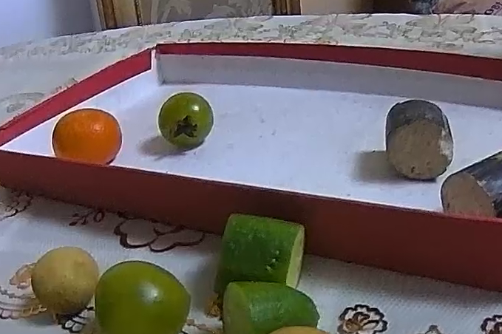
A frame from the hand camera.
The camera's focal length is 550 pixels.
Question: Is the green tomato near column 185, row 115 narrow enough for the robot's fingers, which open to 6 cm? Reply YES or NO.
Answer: YES

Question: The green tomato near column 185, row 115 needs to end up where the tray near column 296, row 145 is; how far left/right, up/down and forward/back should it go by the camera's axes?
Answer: Right by 6.6 cm, down by 1.8 cm, forward by 0.5 cm

